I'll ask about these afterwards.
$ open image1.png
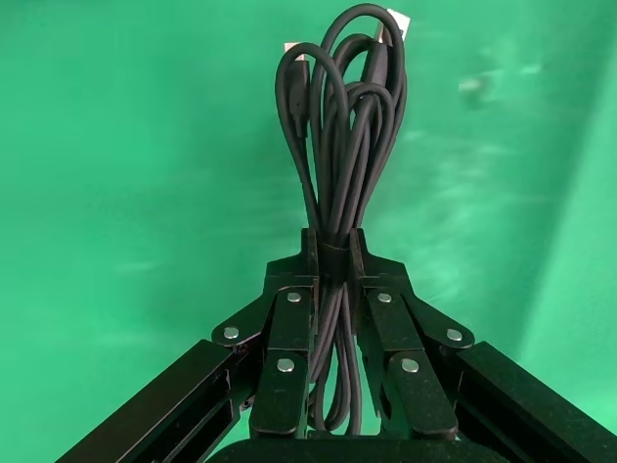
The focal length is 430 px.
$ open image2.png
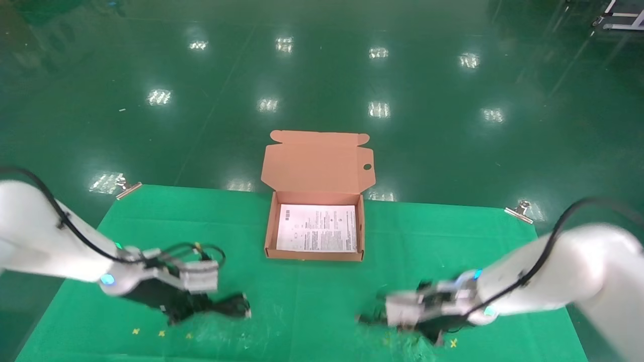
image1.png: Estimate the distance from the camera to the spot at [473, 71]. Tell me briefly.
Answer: 196 mm.
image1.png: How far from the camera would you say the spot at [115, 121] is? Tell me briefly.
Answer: Maybe 217 mm.
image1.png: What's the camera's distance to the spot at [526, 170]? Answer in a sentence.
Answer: The spot at [526, 170] sits about 205 mm away.
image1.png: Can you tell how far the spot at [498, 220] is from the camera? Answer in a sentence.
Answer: It's about 211 mm away.
